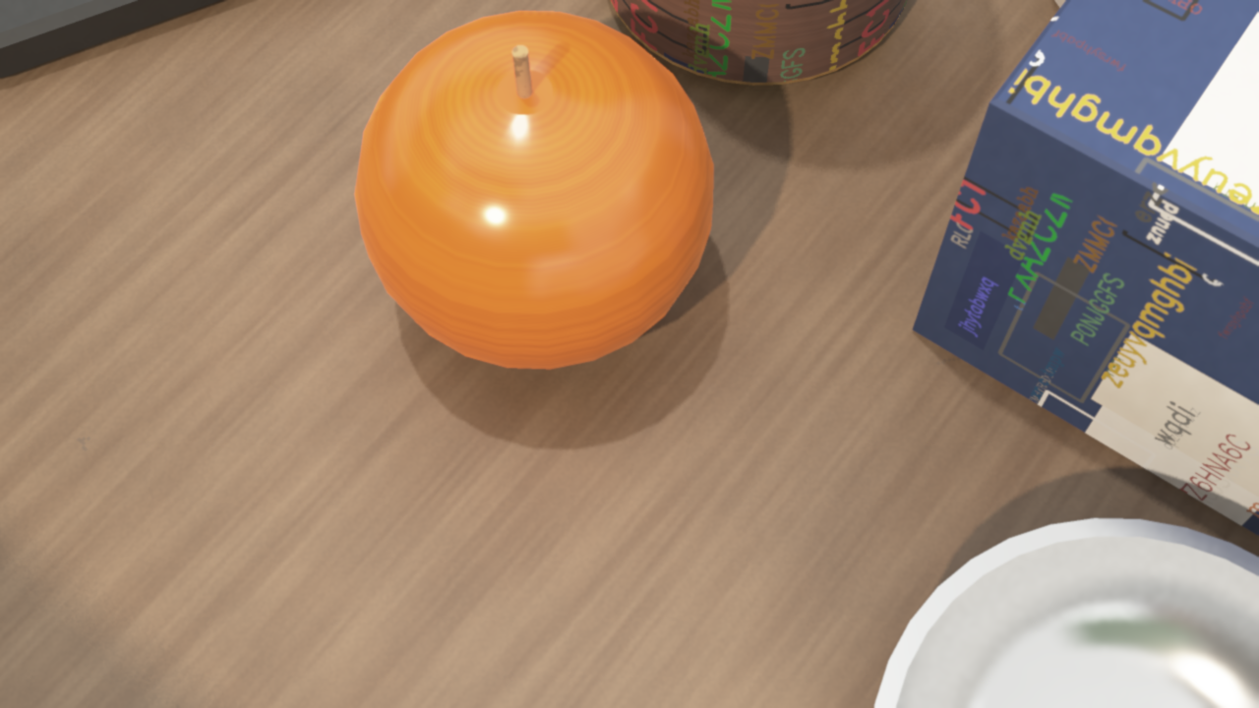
Distance of the surface at [487, 164] from the lens? [centimeters]
23.4 centimeters.
How far away does the surface at [622, 481] sit from the point where this was shot? [centimeters]
26.9 centimeters.
How far is the surface at [1173, 597] from where the picture was taken? [centimeters]
24.4 centimeters.
The surface at [487, 164] is how far from the surface at [622, 481]? [centimeters]
6.6 centimeters.
Report the depth value at the surface at [643, 305]. [centimeters]
24.9 centimeters.
Range to the surface at [871, 426]? [centimeters]
27.4 centimeters.
In this picture, how far from the camera is the surface at [833, 50]? [centimeters]
29.8 centimeters.
